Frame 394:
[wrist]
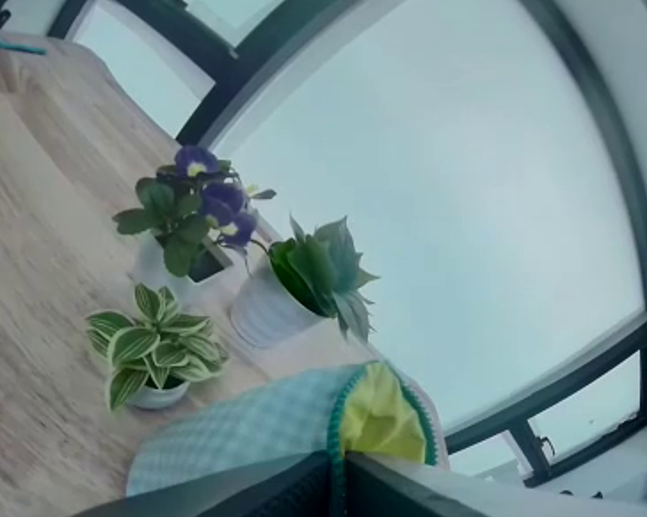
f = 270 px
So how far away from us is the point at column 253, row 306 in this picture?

Around 27.9 centimeters.

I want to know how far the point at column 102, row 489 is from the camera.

Around 10.1 centimeters.

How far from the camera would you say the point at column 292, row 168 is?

Around 89.1 centimeters.

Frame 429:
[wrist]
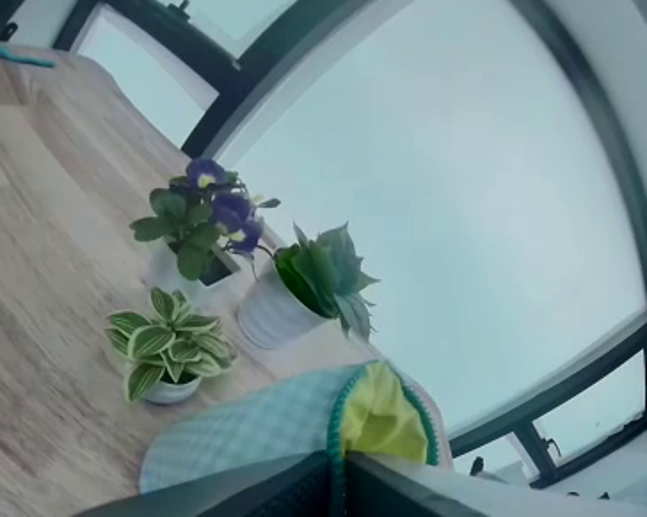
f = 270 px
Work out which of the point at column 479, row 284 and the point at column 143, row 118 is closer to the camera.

The point at column 143, row 118.

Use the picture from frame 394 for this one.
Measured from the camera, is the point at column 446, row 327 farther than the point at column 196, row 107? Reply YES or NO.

YES.

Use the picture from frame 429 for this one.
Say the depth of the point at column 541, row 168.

Around 76.7 centimeters.

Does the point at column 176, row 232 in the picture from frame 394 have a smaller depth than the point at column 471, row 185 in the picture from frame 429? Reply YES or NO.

YES.

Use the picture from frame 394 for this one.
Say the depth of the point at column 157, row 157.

Around 42.8 centimeters.

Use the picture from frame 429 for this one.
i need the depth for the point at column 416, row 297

Around 95.9 centimeters.

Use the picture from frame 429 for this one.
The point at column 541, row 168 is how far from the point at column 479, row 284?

Around 46.7 centimeters.

